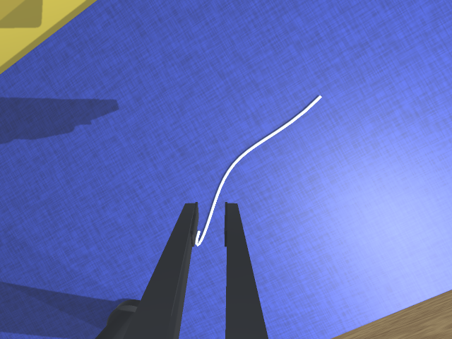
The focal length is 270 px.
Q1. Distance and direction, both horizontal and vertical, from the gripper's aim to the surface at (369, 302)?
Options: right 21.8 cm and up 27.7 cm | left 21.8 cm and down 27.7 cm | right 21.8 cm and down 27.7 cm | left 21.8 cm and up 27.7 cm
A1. right 21.8 cm and down 27.7 cm

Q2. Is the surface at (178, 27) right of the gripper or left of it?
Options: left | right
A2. left

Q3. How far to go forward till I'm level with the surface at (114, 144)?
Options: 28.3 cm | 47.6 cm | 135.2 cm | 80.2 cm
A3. 28.3 cm

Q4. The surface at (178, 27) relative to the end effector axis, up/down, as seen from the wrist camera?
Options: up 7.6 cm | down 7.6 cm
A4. up 7.6 cm

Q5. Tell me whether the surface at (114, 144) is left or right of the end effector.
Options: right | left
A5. left

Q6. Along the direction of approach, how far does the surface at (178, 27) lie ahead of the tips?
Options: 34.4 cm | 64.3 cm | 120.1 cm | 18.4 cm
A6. 34.4 cm

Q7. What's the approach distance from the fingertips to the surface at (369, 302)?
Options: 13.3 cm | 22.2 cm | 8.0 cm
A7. 13.3 cm

